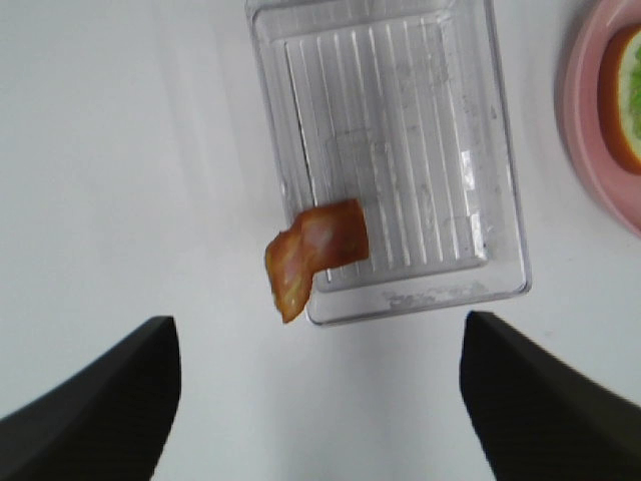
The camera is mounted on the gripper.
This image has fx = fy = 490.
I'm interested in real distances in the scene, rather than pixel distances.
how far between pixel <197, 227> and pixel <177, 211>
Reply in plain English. 0.7 in or so.
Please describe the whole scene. A clear tray with a ridged bottom sits on a plain white surface, and a reddish-brown strip that looks like bacon lies over its edge. Part of a pink dish holding something with a brown rim and a pale inside shows at the right. Two dark gripper fingers reach in from the bottom corners.
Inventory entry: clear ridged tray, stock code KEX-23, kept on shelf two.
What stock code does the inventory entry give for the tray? The stock code is KEX-23.
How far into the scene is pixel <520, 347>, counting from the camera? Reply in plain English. Close to 3.9 in.
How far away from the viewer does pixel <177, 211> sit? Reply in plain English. It's about 12.9 in away.
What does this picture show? A reddish-brown strip that looks like bacon hangs over the edge of a clear, ridged tray on a white surface, with part of a pink dish at the right.
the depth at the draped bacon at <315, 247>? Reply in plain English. 12.8 in or so.
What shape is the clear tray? The clear tray is rectangular with rounded corners.
